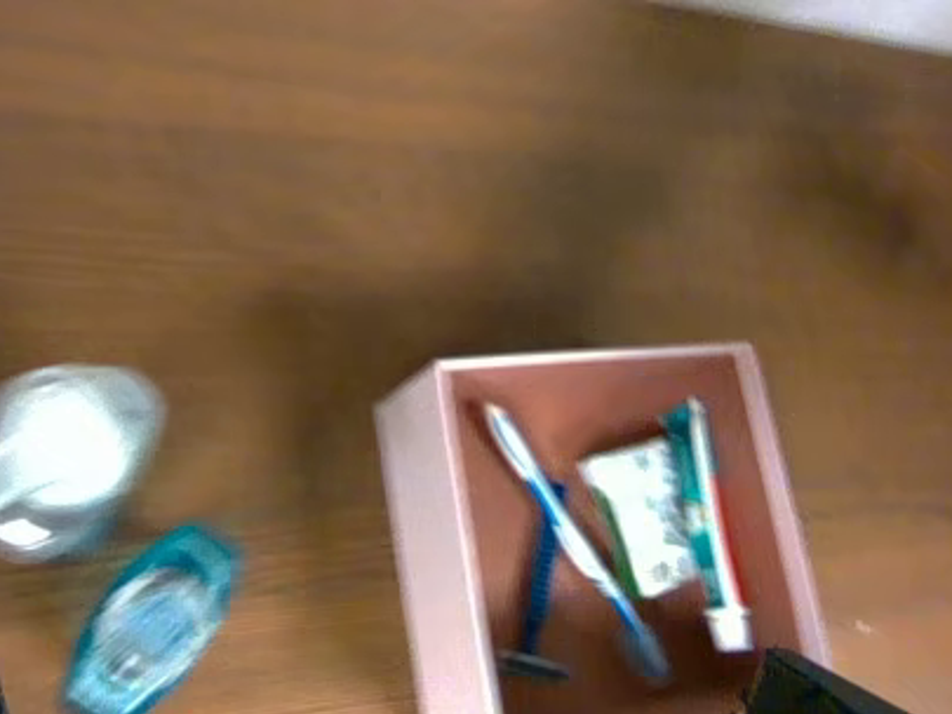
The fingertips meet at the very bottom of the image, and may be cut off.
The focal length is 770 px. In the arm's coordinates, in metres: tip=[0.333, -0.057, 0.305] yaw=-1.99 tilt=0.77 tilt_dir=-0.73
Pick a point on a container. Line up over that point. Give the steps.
Container: pixel (428, 616)
Going straight down, the gripper lands at: (198, 646)
Offset right in the picture ≈ 0.112 m
Offset up in the picture ≈ 0.017 m
Picture right, in the arm's axes = (cos(yaw), sin(yaw)) = (cos(-1.99), sin(-1.99)) = (-0.407, -0.913)
Picture up, in the arm's axes = (-sin(yaw), cos(yaw)) = (0.913, -0.407)
Move = offset right × picture right + offset up × picture up = 0.112 × (-0.407, -0.913) + 0.017 × (0.913, -0.407) = (-0.030, -0.109) m
Target = tip + move = (0.333, -0.057) + (-0.030, -0.109) = (0.303, -0.166) m
Length of the move = √((-0.030)² + (-0.109)²) = 0.113 m
Already lined up (within 0.02 m)? 0.113 ≥ 0.02, so no
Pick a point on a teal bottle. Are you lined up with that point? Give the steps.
Teal bottle: pixel (149, 621)
Going straight down, the gripper lands at: (198, 646)
Offset right in the picture ≈ -0.027 m
Offset up in the picture ≈ 0.010 m
Picture right, in the arm's axes = (cos(yaw), sin(yaw)) = (cos(-1.99), sin(-1.99)) = (-0.407, -0.913)
Picture up, in the arm's axes = (-sin(yaw), cos(yaw)) = (0.913, -0.407)
Move = offset right × picture right + offset up × picture up = -0.027 × (-0.407, -0.913) + 0.010 × (0.913, -0.407) = (0.020, 0.021) m
Target = tip + move = (0.333, -0.057) + (0.020, 0.021) = (0.353, -0.036) m
Length of the move = √(0.020² + 0.021²) = 0.029 m
Lined up (within 0.02 m)? 0.029 ≥ 0.02, so no
